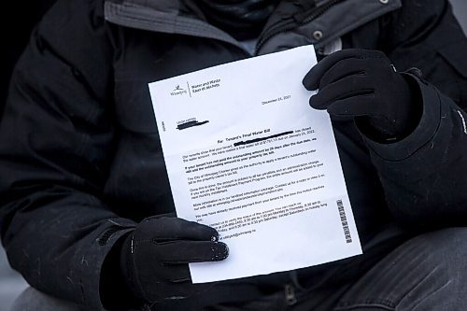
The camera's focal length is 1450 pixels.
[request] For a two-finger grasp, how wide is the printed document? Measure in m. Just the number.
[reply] 0.22
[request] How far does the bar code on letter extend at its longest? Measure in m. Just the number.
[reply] 0.06
